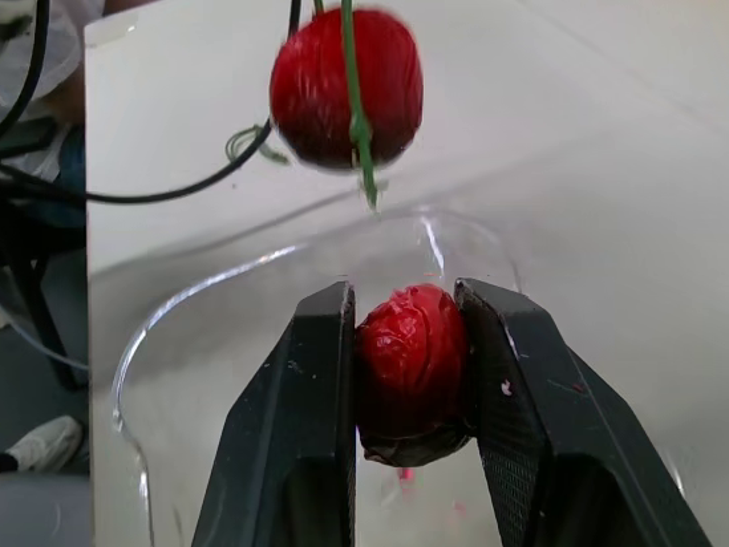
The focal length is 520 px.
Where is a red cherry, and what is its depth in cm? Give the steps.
Position in the image: (410, 340)
Edges: (412, 287), (412, 436)
Apparent span = 436 - 287 = 149 px
True span ≈ 2.3 cm
Depth = focal length × true span / apparent span = 520 × 2.3 / 149 = 8.0 cm
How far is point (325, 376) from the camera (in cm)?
6.7
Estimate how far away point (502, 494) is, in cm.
7.0
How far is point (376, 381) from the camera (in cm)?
7.9
